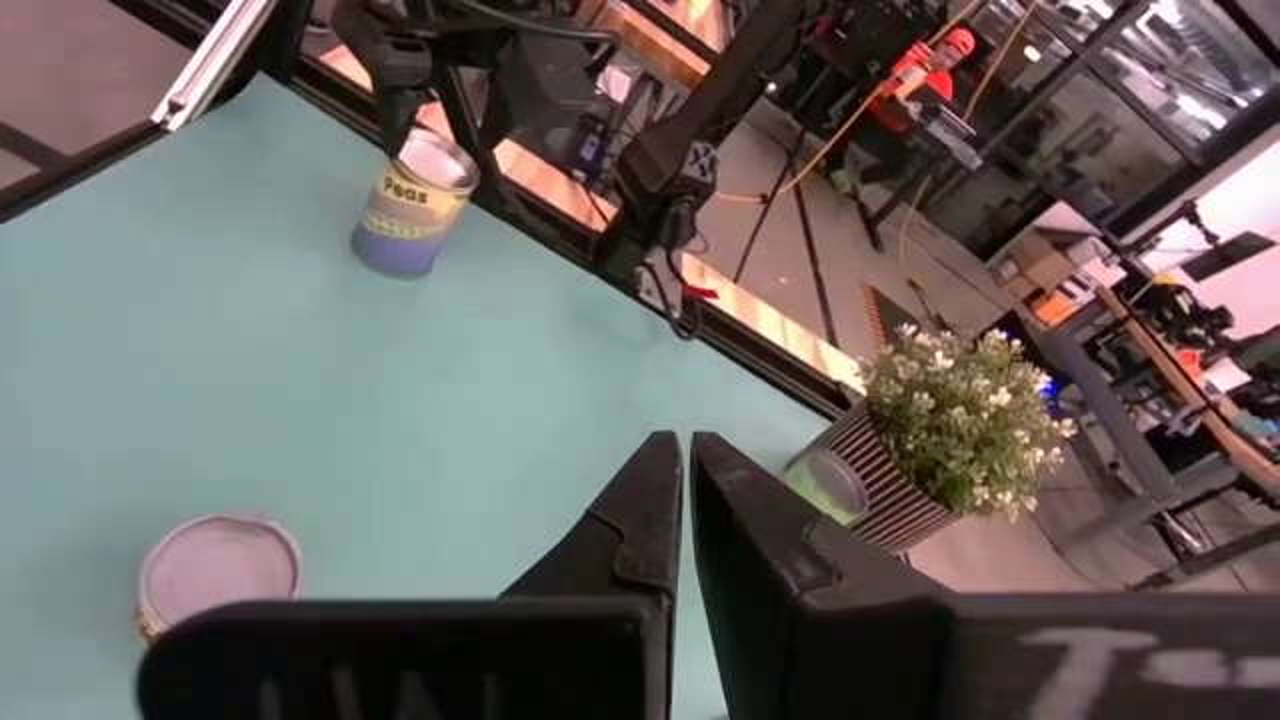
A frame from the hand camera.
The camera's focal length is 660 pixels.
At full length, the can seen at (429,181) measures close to 4.6 inches.
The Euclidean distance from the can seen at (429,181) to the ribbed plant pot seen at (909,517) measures 18.5 inches.
